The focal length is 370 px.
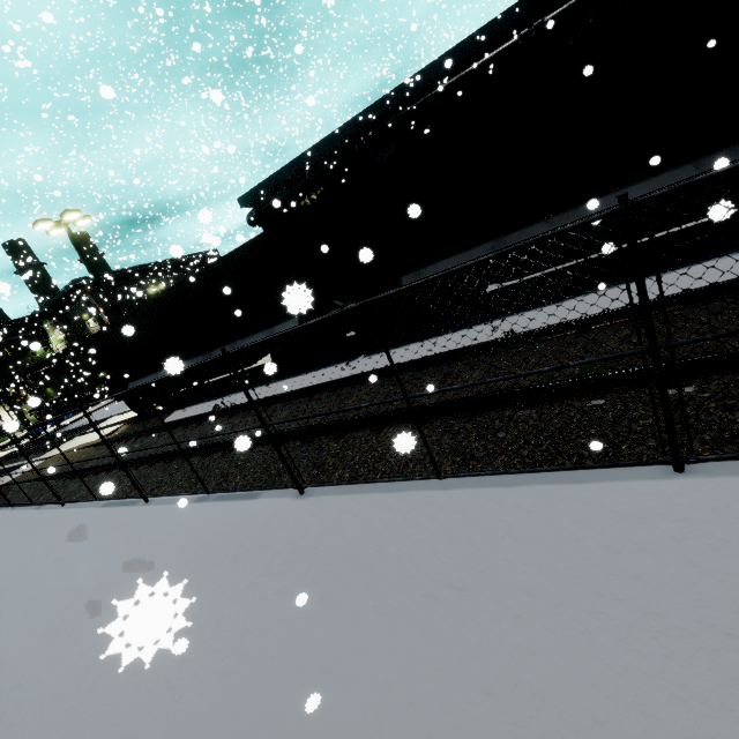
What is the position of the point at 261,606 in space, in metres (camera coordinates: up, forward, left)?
(-2.43, 3.78, 1.10)

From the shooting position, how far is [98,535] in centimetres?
674

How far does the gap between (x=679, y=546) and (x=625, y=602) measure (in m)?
0.56

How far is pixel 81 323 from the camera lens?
47875 millimetres

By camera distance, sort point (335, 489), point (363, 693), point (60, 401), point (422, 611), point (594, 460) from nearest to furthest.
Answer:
point (363, 693)
point (422, 611)
point (594, 460)
point (335, 489)
point (60, 401)

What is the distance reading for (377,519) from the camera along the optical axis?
4.13 metres

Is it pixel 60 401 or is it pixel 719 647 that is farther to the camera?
pixel 60 401

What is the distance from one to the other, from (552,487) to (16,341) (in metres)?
73.8

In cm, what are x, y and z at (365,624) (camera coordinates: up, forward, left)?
(-226, 327, 4)

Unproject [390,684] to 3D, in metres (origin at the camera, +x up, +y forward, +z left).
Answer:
(-2.31, 2.71, -0.16)

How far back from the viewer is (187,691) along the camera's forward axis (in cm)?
338

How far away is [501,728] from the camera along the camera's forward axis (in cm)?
223

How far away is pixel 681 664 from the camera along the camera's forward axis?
2.18m

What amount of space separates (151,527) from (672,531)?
6883 mm

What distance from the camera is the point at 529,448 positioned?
3.89 metres

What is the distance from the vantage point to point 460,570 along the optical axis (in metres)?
3.28

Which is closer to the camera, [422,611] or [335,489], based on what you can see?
[422,611]

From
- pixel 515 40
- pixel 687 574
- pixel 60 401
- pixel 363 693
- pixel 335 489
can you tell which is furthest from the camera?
pixel 60 401

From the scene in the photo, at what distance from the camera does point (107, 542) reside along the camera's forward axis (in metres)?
6.29

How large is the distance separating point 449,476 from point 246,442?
6.99ft

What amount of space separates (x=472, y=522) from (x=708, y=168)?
679 centimetres

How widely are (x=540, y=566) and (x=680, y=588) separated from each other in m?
0.87

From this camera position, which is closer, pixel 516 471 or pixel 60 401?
pixel 516 471
